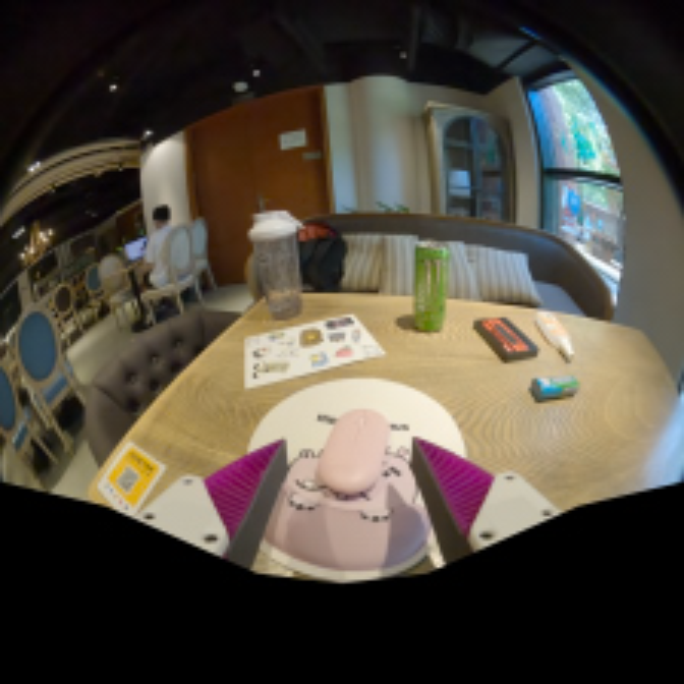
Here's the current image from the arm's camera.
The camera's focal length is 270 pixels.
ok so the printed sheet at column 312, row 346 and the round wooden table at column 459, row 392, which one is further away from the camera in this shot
printed sheet
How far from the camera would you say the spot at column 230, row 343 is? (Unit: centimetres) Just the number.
47.7
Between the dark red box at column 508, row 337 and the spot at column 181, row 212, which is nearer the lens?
dark red box at column 508, row 337
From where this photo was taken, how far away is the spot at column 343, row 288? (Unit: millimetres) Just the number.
1250
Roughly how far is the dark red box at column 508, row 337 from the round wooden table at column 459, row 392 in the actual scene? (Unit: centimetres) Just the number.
16.2
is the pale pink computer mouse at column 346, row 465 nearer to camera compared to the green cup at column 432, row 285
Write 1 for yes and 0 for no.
1
